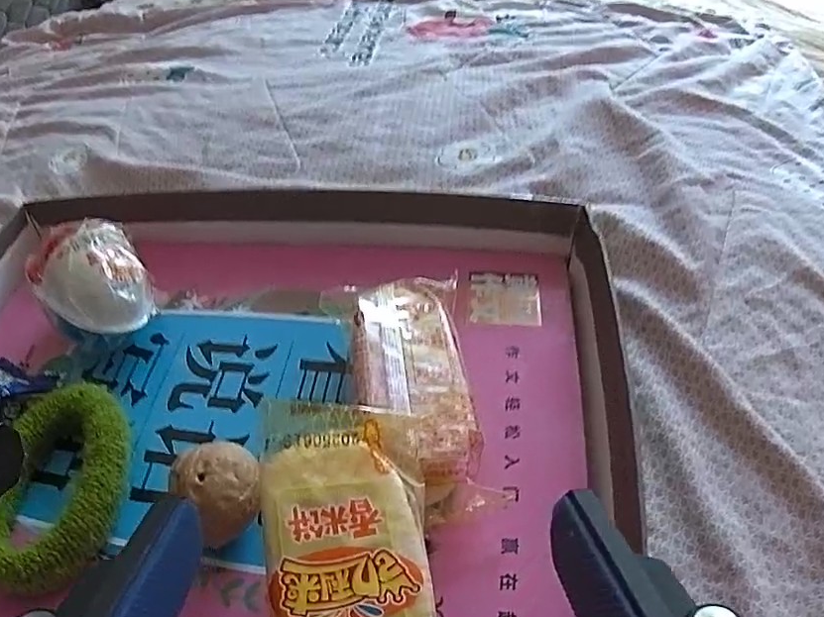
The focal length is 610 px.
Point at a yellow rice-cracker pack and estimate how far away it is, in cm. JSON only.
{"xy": [350, 588], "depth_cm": 13.7}
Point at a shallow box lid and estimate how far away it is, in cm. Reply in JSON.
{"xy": [603, 342], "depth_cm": 22.3}
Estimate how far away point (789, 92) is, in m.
0.419
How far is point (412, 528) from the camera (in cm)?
15.0
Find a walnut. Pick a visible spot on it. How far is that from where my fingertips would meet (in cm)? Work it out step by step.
Where the fingertips would meet: at (385, 508), depth: about 12.9 cm
Walnut: at (216, 491), depth: about 18.0 cm
Ahead = object depth - fingertip depth = 18.0 - 12.9 = 5.1 cm
Right of the fingertips: about -5.2 cm
Down from the fingertips: about 1.0 cm
Total distance = sqrt(ahead^2 + right^2 + down^2) = sqrt(5.1^2 + (-5.2)^2 + 1.0^2) = 7.4 cm
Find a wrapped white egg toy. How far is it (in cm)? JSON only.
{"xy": [92, 277], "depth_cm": 22.8}
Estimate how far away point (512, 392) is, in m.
0.230
